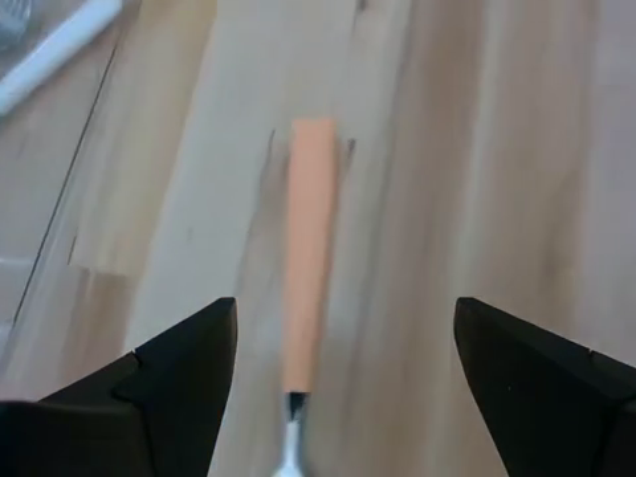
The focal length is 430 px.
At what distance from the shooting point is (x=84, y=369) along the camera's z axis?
181 millimetres

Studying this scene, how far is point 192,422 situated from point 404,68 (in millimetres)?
169

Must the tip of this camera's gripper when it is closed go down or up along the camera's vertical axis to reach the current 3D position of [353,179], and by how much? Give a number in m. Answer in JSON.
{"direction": "up", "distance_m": 0.045}

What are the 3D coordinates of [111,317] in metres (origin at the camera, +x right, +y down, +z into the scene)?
(-0.090, 0.035, 0.185)

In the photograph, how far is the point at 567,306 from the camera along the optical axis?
0.159m

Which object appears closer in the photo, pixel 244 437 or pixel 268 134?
pixel 244 437

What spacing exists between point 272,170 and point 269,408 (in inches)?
3.88

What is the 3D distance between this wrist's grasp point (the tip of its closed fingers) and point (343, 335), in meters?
0.061

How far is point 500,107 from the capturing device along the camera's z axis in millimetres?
180

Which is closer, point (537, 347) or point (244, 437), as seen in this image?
point (537, 347)

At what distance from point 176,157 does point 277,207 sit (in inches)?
2.20

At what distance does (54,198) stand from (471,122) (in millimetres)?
194

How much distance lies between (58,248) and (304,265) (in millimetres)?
117

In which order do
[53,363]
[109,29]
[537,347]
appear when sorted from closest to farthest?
[537,347], [53,363], [109,29]

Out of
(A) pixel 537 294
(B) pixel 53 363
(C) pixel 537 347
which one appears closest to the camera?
(C) pixel 537 347

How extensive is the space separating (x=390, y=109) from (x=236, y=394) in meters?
0.135

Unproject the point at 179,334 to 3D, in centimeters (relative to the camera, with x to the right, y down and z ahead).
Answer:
(-2.7, 1.9, 8.2)

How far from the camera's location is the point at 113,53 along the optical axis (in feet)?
0.713

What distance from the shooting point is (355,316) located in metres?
0.169

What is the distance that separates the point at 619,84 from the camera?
17.5cm

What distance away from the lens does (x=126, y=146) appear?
20.3cm

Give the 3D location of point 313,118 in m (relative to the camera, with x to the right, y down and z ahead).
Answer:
(-0.002, -0.053, 0.192)

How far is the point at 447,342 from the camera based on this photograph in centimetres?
16.2

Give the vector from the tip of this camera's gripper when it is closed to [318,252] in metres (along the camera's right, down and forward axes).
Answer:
(-0.007, -0.014, 0.066)

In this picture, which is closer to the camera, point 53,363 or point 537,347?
point 537,347

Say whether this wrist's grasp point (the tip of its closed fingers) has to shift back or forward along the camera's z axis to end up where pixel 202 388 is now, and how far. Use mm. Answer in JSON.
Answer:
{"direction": "back", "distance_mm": 30}

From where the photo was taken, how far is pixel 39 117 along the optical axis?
0.214 metres
